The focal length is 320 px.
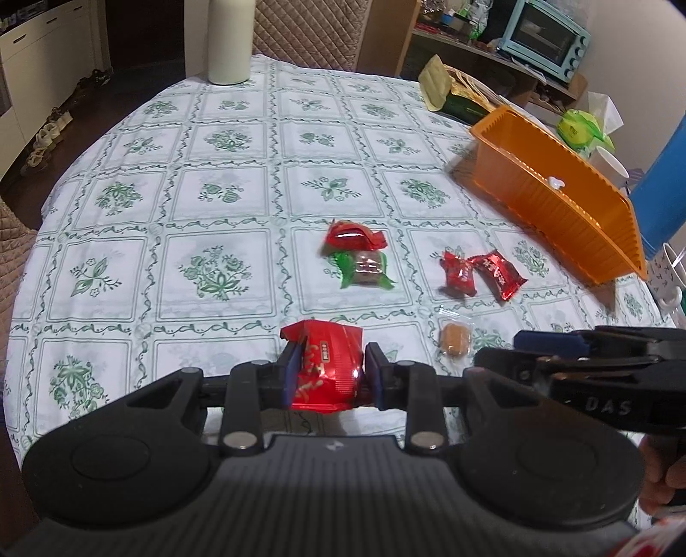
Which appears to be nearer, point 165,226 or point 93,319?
point 93,319

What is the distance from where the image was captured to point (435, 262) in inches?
10.38

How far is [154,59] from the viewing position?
1985mm

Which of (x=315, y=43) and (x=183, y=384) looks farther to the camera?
(x=315, y=43)

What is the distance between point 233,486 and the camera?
4.6cm

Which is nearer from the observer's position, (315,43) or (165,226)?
(165,226)

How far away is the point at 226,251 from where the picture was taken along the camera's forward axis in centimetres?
23.2

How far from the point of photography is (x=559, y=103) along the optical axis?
102.0 cm

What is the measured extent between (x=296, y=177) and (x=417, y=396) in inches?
9.96

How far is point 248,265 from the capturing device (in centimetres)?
23.0

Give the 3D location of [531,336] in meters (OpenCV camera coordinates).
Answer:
(0.139, 0.046, 0.192)

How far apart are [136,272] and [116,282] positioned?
0.018 metres

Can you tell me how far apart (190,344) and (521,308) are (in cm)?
26.9

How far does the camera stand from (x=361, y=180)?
30.8 centimetres

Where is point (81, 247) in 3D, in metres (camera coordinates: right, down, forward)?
(-0.214, -0.020, 0.208)

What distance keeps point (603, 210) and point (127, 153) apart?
660 millimetres

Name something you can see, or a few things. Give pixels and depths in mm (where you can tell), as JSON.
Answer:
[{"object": "blue cylinder", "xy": [667, 172]}, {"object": "yellow bag", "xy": [437, 84], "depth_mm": 451}, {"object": "red snack packet", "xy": [328, 364], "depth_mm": 135}]

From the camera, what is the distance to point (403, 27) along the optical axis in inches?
30.20
